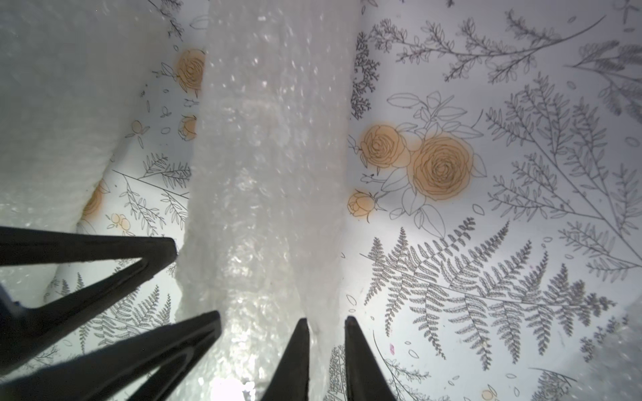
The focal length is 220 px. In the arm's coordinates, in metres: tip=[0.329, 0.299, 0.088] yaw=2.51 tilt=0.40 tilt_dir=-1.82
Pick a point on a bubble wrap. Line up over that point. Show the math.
Bubble wrap: at (79, 49)
Where the gripper would land: (340, 264)
Gap right in the image ≈ -0.139 m
Gap up in the image ≈ 0.124 m
Image right, in the arm's axes = (cos(yaw), sin(yaw)) = (cos(2.51), sin(2.51)) = (-0.807, 0.590)
Image up, in the arm's axes = (-sin(yaw), cos(yaw)) = (-0.590, -0.807)
Move = gap right × image right + gap up × image up = -0.139 × (-0.807, 0.590) + 0.124 × (-0.590, -0.807) = (0.039, -0.182) m
Goal = tip + move = (0.329, 0.299) + (0.039, -0.182) = (0.368, 0.117) m
Length of the move = √(0.039² + (-0.182)²) = 0.186 m
Already lined up (within 0.02 m)? 0.186 ≥ 0.02, so no
